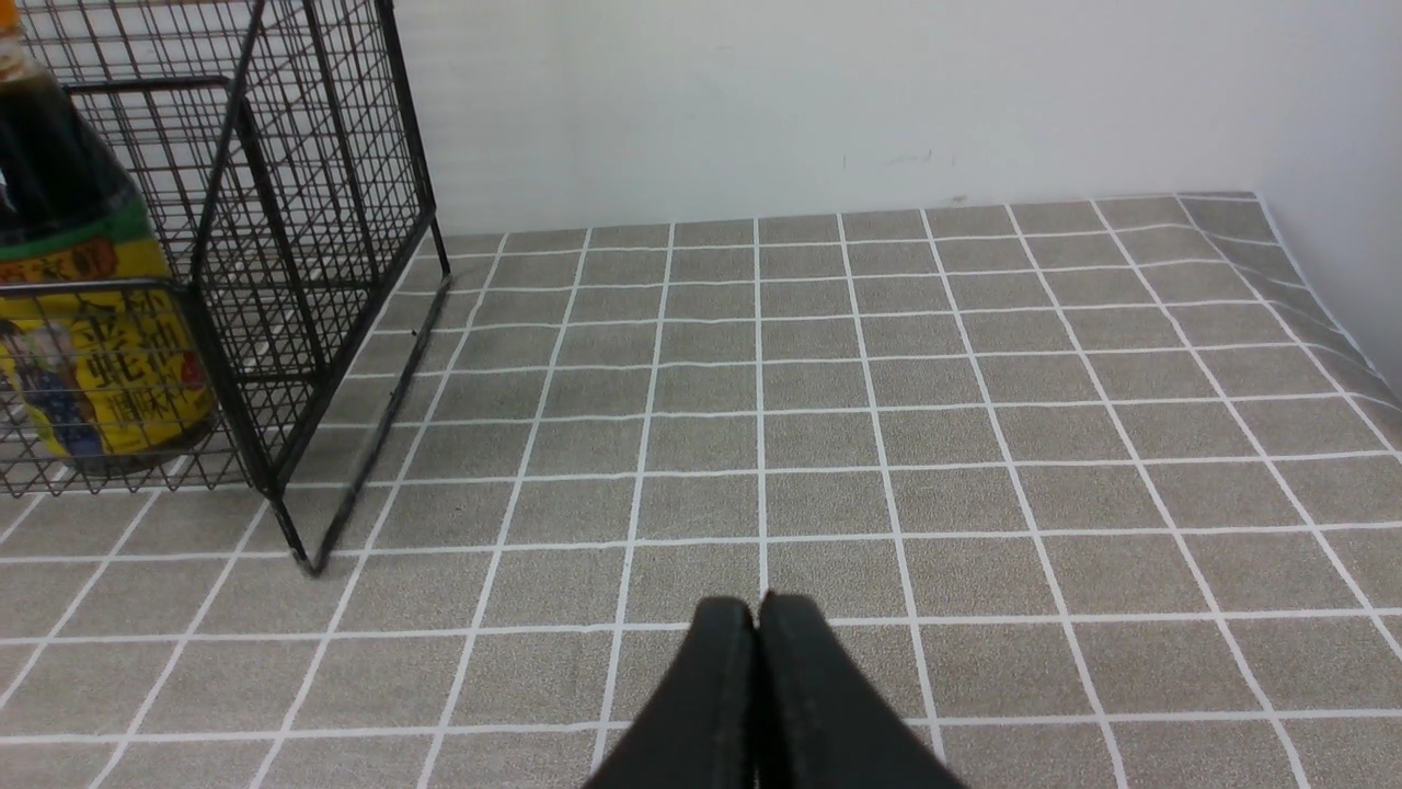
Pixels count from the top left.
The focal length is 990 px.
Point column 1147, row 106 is 4.8cm above the countertop.
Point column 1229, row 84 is 5.7cm above the countertop.
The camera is 24.1cm above the countertop.
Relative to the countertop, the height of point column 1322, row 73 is 6.0cm.
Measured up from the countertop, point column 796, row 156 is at 3.4cm.
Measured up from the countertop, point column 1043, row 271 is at 0.0cm.
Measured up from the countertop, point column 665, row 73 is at 8.5cm.
